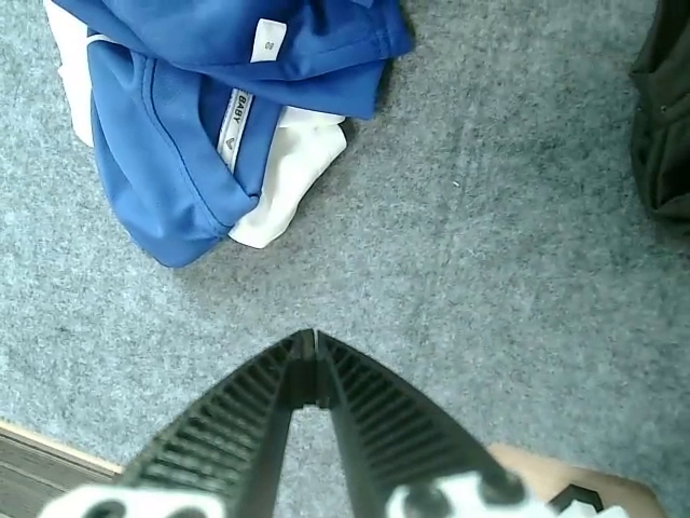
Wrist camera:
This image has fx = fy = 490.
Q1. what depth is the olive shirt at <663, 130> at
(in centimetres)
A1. Somewhere near 20.7 centimetres.

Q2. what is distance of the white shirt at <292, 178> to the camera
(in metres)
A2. Its depth is about 0.245 metres.

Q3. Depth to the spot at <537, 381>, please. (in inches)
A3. 9.7 inches or so.

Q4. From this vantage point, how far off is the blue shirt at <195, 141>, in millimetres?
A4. Close to 226 millimetres.

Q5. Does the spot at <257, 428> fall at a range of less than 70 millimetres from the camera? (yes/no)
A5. no

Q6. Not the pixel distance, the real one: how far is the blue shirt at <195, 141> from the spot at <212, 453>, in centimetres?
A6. 17.0 centimetres

